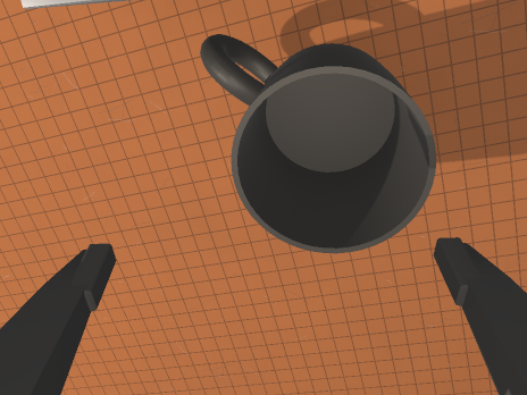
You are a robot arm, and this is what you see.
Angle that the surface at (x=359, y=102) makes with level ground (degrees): 0 deg
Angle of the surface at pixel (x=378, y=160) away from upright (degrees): 3 deg
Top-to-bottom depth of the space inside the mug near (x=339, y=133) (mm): 70 millimeters
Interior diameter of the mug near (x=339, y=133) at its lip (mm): 68 millimeters
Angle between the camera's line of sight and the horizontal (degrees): 62 deg
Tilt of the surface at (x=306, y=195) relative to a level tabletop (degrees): 89 deg
